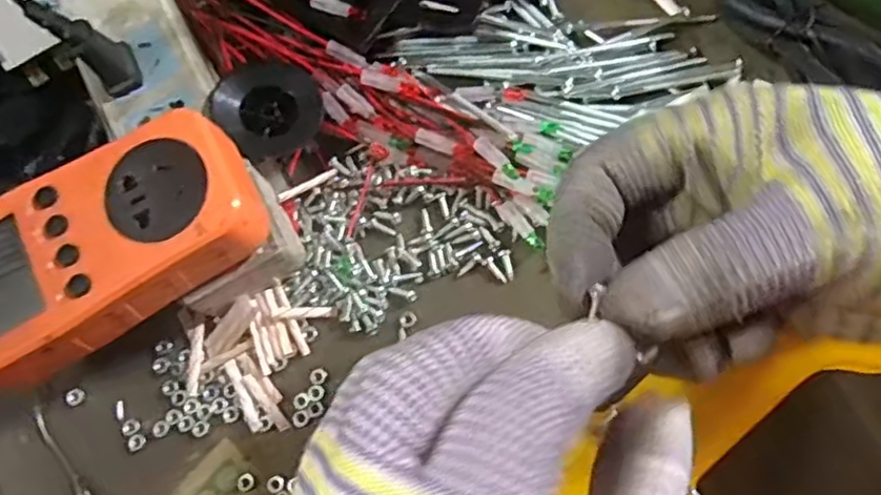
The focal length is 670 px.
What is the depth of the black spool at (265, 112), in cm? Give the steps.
Endpoints: (206, 112), (325, 112)
Real size ≈ 5.5 cm
Size in the image = 325 − 206 = 119 px
Distance from the camera = focal length × real size ÷ size in the image = 670 × 5.5 ÷ 119 = 31.0 cm
